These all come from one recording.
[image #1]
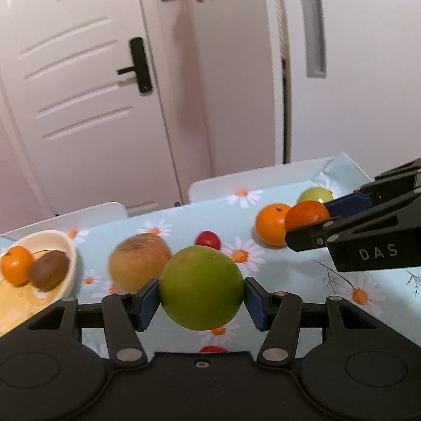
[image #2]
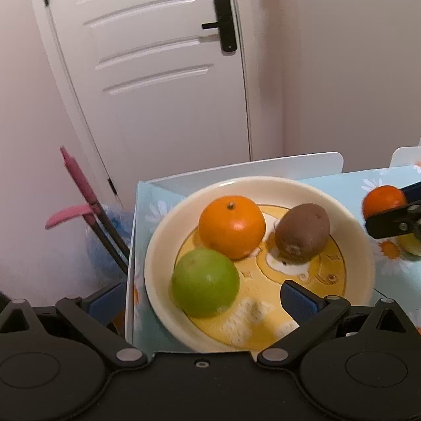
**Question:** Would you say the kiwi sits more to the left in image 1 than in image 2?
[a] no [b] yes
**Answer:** [b] yes

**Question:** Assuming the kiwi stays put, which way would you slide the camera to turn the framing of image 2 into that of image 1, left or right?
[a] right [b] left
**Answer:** [a] right

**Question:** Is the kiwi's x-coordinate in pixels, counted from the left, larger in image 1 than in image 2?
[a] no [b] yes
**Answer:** [a] no

